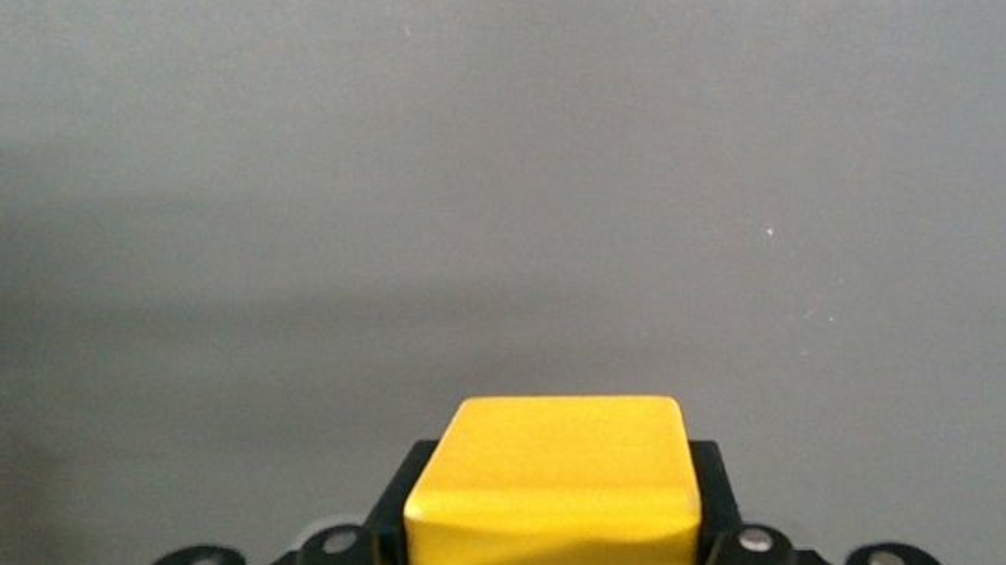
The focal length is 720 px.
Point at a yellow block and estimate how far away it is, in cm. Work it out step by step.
Position in the image: (553, 508)
Endpoints: (408, 536), (695, 536)
Span in pixels = 695 - 408 = 287 px
Physical span: about 4.8 cm
Depth = focal length * physical span / span in pixels = 720 * 4.8 / 287 = 12.0 cm
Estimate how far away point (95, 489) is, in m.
0.606
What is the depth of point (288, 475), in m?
0.597
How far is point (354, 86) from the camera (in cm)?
52.2
